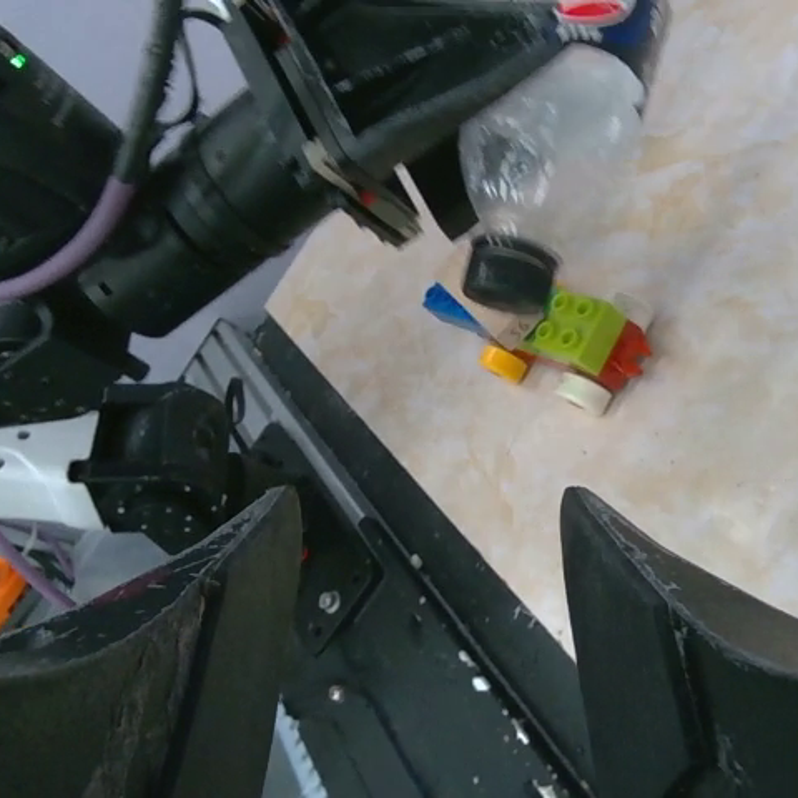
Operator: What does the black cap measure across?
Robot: About 0.028 m, judging by the image.
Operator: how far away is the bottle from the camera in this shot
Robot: About 0.223 m.
